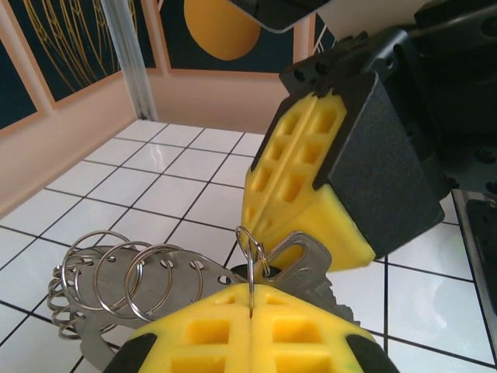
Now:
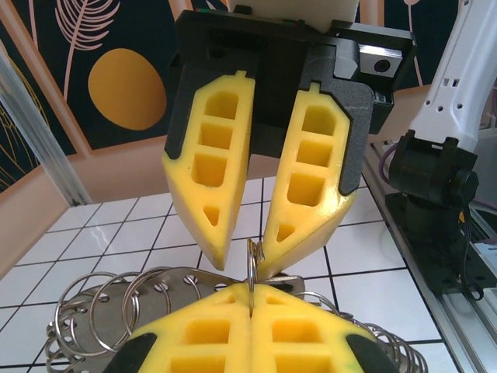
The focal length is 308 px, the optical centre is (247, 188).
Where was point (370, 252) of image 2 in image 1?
[434, 253]
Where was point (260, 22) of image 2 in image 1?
moved
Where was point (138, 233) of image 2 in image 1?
[199, 162]
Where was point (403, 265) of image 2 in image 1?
[470, 278]
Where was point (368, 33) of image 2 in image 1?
moved
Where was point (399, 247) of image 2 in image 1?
[470, 258]
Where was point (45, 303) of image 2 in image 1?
[105, 202]
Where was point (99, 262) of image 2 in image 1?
[158, 179]
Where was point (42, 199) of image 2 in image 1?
[115, 104]
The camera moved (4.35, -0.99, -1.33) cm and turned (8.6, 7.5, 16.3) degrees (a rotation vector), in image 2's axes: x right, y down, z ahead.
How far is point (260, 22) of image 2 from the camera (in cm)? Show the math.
In image 1: it moved, so can't triangulate
Estimated depth ≈ 11.9 cm
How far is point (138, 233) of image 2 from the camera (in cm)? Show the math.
In image 1: (199, 162)
Lens distortion: small
Without the rotation = (199, 162) rotated by (-8.6, -7.5, -16.3) degrees = (158, 229)
Shift in x = 158 - 138 = 20 px
Pixels from centre = 158 - 247 = -89 px
Depth = (focal length · move right - pixels from centre · move ahead) / shift = (308 · 4.35 - (-89) · (-1.33)) / 20 = (1339.8 - 118.37) / 20 = 1221.43 / 20 = 61.1 cm
